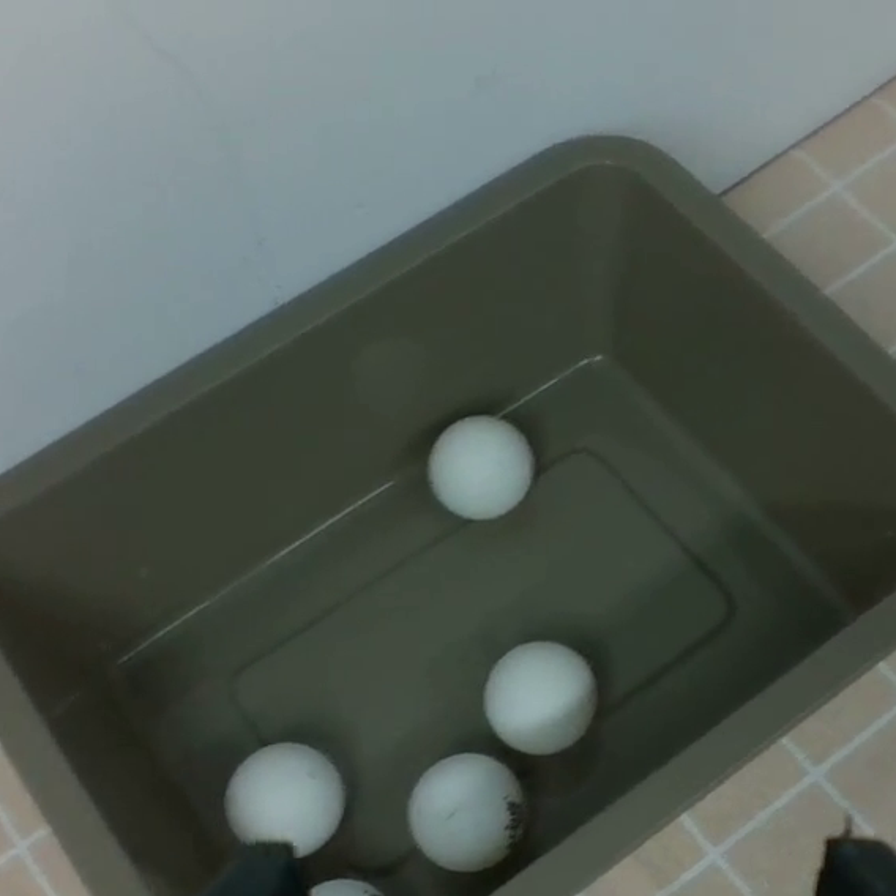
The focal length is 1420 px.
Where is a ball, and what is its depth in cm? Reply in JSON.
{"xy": [481, 459], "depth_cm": 53.6}
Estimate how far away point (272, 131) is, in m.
0.45
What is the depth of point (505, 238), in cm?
52.9
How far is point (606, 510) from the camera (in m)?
0.56
